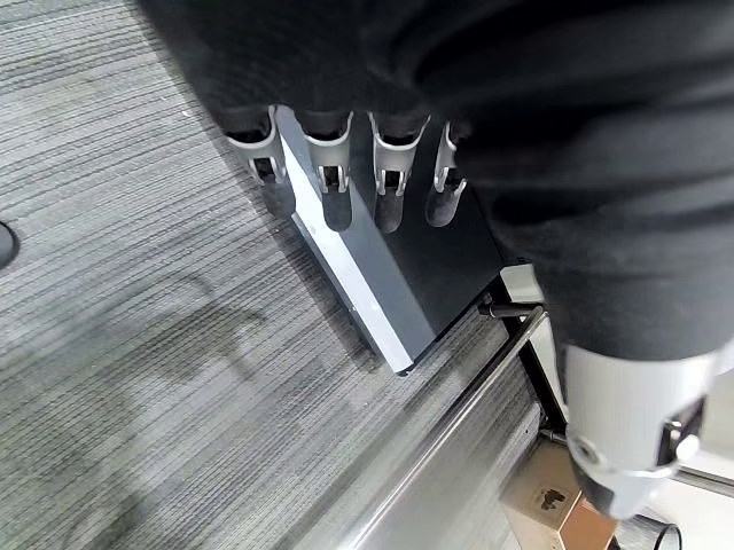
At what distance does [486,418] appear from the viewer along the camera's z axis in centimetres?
74.8

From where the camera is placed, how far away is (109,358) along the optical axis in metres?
0.446

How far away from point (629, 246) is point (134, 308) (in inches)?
21.05

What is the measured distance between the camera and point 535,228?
5.7cm

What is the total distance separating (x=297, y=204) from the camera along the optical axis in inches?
16.90

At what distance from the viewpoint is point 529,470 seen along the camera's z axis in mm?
774

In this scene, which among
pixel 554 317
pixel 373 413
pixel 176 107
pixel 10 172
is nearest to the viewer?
pixel 554 317

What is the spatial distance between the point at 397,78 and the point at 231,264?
1.662 feet

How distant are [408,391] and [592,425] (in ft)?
2.036

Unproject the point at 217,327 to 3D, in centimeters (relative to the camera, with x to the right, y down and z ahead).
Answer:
(-22.4, 4.4, 50.9)

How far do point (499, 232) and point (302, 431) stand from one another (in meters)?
0.564

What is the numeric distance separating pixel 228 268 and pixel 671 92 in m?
0.538

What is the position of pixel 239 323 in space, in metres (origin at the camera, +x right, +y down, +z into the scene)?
(-0.199, 0.041, 0.524)

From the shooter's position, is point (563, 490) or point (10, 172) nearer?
point (10, 172)

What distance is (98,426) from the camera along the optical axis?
43.9 cm

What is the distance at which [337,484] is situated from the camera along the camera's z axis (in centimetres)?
59.1

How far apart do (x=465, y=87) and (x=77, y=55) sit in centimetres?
59.0

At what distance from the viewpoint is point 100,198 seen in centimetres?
44.2

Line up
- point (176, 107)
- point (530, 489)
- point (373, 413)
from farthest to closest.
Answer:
1. point (530, 489)
2. point (373, 413)
3. point (176, 107)

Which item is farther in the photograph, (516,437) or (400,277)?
(516,437)

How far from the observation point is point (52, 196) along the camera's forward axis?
1.371ft

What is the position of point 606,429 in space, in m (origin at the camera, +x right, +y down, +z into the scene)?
(0.046, 0.027, 0.073)

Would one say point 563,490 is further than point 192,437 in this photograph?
Yes
